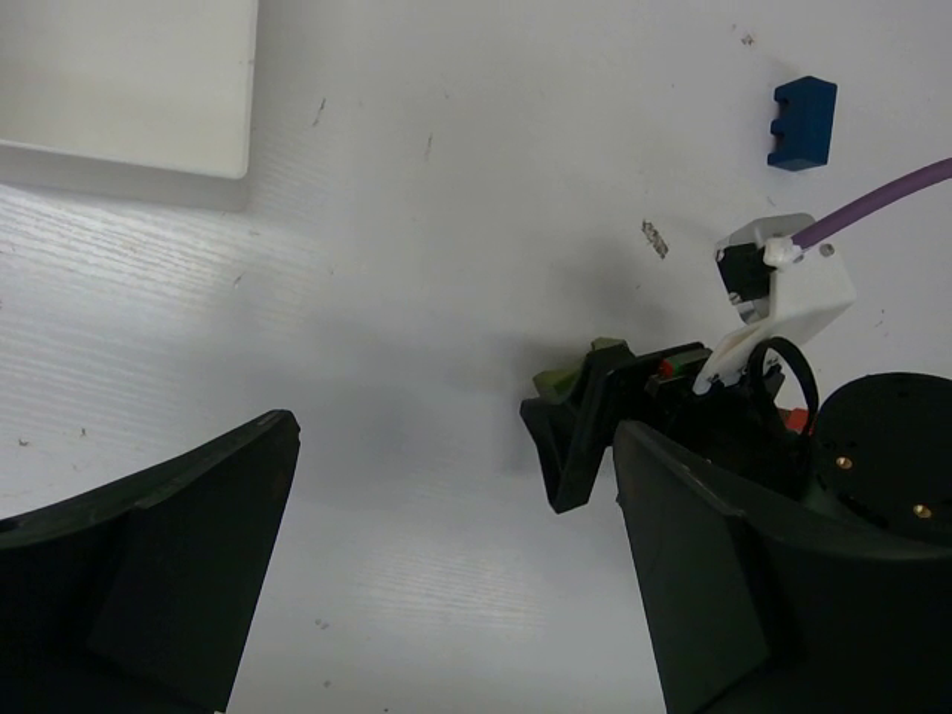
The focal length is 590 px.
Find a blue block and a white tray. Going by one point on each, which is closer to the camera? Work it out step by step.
Blue block: pixel (801, 130), depth: about 42.3 cm
White tray: pixel (127, 92), depth: about 28.7 cm
Depths: 28.7 < 42.3
Closer: white tray
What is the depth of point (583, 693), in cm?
44.0
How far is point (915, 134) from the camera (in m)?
0.51
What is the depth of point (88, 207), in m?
0.29
